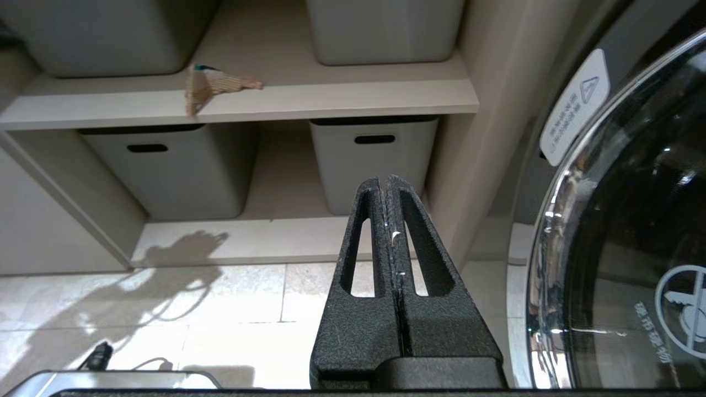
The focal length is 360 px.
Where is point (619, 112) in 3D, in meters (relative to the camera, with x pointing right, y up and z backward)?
(0.190, 0.065, -0.254)

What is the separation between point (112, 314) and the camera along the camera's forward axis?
30.52 inches

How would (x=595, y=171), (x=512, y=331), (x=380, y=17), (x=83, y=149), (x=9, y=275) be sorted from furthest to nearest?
(x=9, y=275) > (x=83, y=149) > (x=380, y=17) > (x=512, y=331) > (x=595, y=171)

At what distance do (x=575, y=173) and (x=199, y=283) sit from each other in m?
0.783

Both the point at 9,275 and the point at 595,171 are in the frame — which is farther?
the point at 9,275

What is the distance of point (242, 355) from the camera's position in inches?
28.06

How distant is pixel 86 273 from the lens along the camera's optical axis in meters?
0.833

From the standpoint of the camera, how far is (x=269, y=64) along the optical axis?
1.952 feet

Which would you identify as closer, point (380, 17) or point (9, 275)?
point (380, 17)

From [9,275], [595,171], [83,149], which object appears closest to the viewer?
[595,171]

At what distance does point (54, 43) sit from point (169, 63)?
15.9 centimetres

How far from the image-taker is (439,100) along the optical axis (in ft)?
1.720

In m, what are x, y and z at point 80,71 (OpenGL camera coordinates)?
(-0.444, 0.210, -0.564)

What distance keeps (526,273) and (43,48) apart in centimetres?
74.0

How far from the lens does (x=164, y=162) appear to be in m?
0.715

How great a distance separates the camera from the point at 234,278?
825 millimetres

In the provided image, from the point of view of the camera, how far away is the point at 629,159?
10.34 inches

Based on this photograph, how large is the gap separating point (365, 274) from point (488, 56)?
0.534m

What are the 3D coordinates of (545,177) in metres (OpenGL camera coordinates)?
(0.176, 0.023, -0.330)

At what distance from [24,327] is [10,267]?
141 millimetres

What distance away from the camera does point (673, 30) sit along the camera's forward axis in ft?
0.702

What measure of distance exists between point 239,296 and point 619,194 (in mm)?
731

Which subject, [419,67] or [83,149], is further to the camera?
[83,149]
